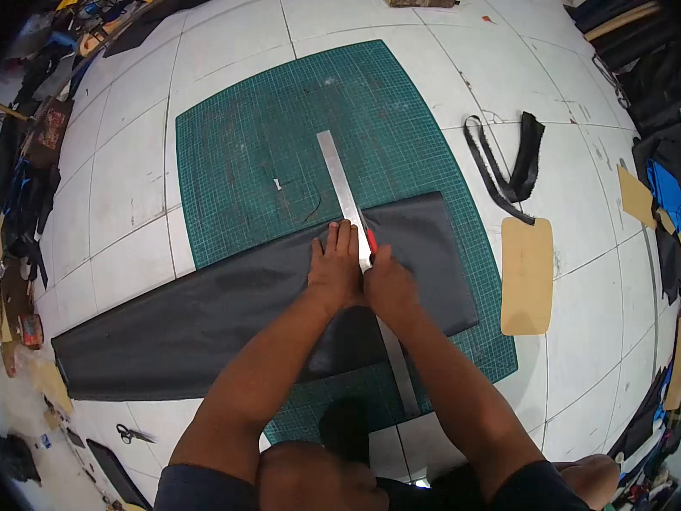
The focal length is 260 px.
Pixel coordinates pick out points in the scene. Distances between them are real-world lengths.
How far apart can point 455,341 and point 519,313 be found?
0.538 feet

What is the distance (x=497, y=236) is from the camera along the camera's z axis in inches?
18.72

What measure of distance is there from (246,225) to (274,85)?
1.163ft

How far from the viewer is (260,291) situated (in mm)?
484

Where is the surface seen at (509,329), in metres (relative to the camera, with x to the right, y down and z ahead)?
(0.359, 0.156, 0.458)

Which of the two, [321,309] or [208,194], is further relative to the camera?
[208,194]

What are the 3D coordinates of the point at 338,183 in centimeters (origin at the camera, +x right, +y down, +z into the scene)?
(-0.4, -14.0, 49.5)

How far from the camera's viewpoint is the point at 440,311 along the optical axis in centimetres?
45.3

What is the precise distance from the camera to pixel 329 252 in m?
0.436

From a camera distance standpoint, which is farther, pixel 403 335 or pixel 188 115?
pixel 188 115

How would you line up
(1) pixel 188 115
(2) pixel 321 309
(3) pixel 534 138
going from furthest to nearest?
(1) pixel 188 115
(3) pixel 534 138
(2) pixel 321 309

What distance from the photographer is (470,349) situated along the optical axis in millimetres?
461

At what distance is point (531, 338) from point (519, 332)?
0.045m

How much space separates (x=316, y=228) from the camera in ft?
1.631

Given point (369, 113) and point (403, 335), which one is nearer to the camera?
point (403, 335)

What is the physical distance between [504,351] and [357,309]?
0.339 m

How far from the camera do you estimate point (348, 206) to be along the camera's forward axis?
0.490 metres

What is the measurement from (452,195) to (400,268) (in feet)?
0.707

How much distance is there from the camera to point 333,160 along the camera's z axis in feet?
1.636

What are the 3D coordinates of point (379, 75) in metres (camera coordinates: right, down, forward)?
(0.088, -0.428, 0.508)

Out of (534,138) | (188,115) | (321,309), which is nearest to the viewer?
(321,309)

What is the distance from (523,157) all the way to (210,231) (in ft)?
2.375

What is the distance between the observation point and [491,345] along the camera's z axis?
457 millimetres
